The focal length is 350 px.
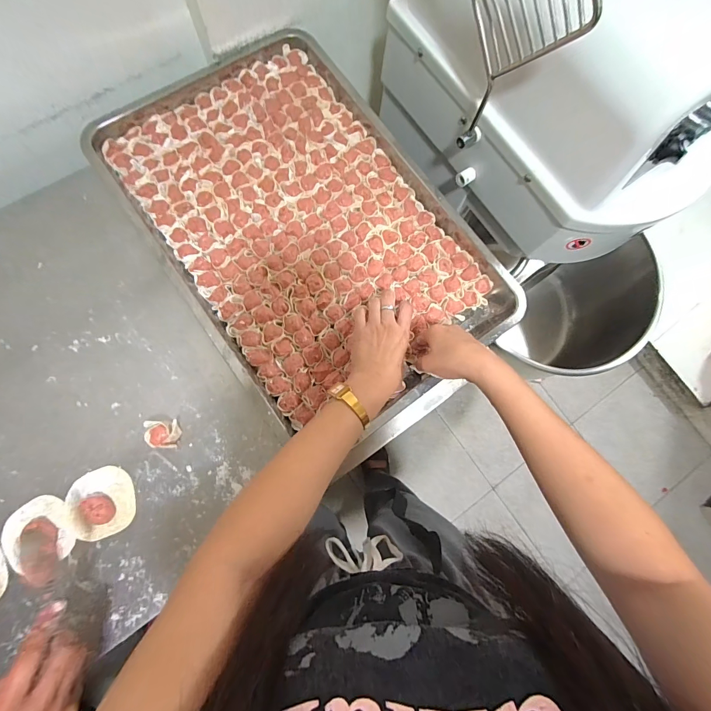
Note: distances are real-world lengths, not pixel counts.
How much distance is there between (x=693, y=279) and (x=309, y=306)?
1741 mm

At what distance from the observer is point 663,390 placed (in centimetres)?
135.7

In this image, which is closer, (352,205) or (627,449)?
(352,205)

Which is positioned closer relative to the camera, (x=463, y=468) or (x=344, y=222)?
(x=344, y=222)

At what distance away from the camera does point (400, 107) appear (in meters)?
0.670

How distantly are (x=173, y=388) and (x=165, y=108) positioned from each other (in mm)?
425

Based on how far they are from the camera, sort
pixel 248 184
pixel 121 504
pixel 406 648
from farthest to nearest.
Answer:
pixel 248 184
pixel 121 504
pixel 406 648

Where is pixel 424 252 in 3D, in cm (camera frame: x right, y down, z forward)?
(10.2, -15.3, 52.0)

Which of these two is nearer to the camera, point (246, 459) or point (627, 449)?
point (246, 459)

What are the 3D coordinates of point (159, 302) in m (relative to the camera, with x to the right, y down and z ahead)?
(-0.280, -0.076, 0.502)

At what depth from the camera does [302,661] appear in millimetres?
176

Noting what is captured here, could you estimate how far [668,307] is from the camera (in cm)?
140.5

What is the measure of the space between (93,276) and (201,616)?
1.597ft

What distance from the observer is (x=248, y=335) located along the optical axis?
478mm

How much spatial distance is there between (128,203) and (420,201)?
0.420m

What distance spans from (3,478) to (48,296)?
0.246m

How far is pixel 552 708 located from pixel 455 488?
117.9cm

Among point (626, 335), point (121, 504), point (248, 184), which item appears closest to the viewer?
point (121, 504)

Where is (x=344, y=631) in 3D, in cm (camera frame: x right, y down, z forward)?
(-0.7, 15.8, 20.1)

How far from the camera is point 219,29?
509mm

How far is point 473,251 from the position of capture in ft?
1.720

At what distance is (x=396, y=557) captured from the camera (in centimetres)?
39.8

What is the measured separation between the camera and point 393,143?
54.6 cm
